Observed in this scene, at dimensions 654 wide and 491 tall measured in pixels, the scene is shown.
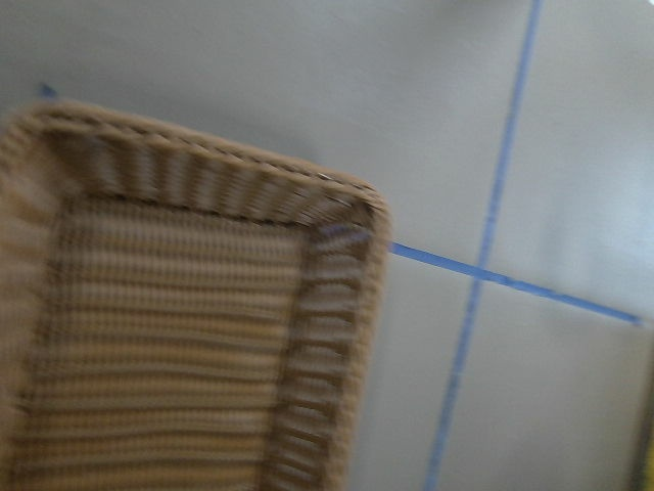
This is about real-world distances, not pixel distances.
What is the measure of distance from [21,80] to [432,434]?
0.438m

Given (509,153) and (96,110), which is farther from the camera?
(509,153)

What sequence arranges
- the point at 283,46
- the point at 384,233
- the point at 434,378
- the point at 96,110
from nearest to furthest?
the point at 96,110, the point at 384,233, the point at 283,46, the point at 434,378

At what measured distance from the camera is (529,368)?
527 millimetres

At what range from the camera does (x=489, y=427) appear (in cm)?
50.0

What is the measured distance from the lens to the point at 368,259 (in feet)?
1.112

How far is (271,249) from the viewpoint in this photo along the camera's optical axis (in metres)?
0.360

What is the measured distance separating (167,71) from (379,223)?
18.1 cm

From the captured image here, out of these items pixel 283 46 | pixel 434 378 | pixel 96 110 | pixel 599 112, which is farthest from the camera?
pixel 599 112

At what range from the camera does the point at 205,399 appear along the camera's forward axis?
33.8cm

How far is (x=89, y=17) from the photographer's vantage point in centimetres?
30.3

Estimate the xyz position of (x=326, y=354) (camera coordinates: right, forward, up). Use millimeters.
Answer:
(-1, 347, -77)

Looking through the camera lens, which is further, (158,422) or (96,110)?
(158,422)

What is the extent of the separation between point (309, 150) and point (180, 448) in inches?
9.47

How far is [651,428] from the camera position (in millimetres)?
662

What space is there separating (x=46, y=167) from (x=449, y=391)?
0.391m

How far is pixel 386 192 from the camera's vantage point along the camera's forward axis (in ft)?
1.384

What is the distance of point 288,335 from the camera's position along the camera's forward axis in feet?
1.209

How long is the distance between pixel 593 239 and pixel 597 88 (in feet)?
0.591

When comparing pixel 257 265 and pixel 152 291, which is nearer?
pixel 152 291

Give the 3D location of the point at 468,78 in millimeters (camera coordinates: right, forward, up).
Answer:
(138, 464, 166)

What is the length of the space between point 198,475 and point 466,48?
438 millimetres

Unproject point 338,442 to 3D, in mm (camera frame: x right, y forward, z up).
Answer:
(8, 327, -133)
